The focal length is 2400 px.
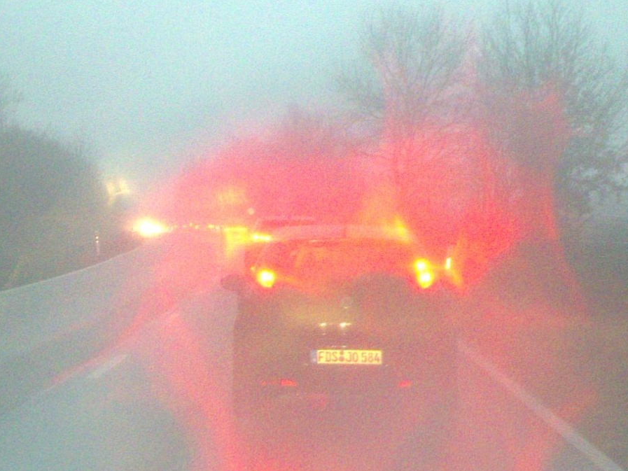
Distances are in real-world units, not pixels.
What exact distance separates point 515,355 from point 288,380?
158cm

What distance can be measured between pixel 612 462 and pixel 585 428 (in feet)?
7.49

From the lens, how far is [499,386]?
16619 millimetres

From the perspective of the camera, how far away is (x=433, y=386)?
16673 mm

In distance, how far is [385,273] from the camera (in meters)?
16.7

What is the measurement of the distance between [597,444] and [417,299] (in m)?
1.60

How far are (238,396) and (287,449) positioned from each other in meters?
0.50

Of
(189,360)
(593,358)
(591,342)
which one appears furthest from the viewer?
(591,342)

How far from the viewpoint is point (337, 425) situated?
1663 cm

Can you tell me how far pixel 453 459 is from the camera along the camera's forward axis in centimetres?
1672

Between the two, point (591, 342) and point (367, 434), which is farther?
point (591, 342)

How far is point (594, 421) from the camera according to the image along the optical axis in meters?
17.8

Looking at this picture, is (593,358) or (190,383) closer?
(190,383)

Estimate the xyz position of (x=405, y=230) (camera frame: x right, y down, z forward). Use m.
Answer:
(0.64, -0.04, 16.72)

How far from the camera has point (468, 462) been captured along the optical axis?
1654 centimetres

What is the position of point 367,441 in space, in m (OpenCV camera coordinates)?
(0.37, 1.42, 16.55)

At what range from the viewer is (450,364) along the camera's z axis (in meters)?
16.6

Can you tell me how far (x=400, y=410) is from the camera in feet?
54.5

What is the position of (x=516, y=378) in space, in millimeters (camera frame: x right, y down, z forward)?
(1403, 982, 16592)

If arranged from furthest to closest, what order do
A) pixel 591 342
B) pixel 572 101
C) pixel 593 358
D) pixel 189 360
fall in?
pixel 572 101 > pixel 591 342 > pixel 593 358 > pixel 189 360

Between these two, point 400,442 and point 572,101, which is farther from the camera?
point 572,101

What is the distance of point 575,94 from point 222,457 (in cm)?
5078

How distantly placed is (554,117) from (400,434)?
50.4m
